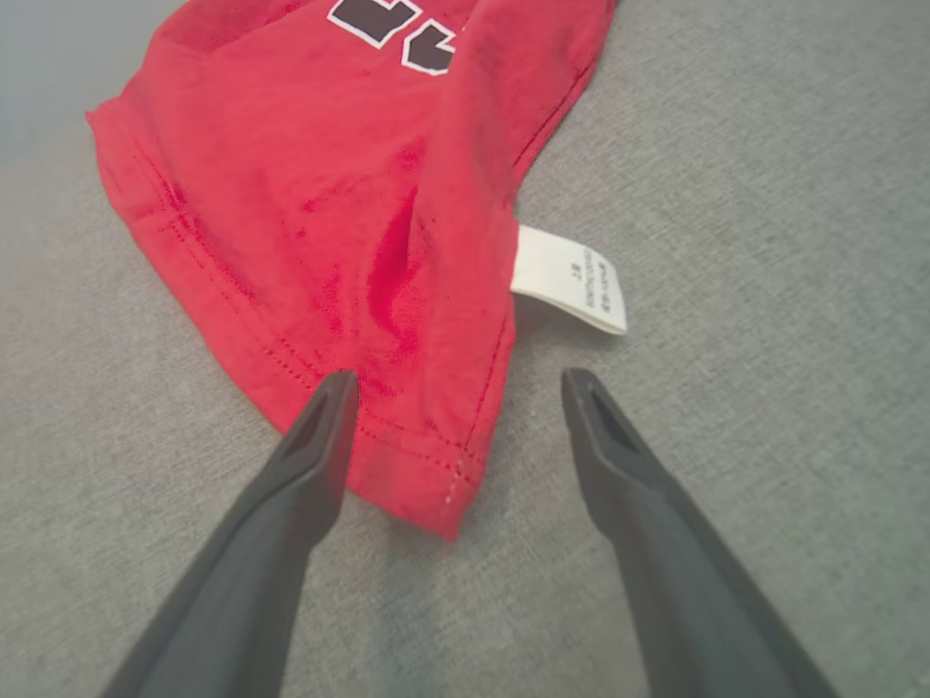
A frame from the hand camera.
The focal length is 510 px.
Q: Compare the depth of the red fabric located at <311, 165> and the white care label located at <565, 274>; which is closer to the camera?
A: The white care label.
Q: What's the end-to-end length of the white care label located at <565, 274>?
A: About 3.0 centimeters.
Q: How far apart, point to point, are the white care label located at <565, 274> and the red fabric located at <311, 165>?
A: About 10.9 centimeters.
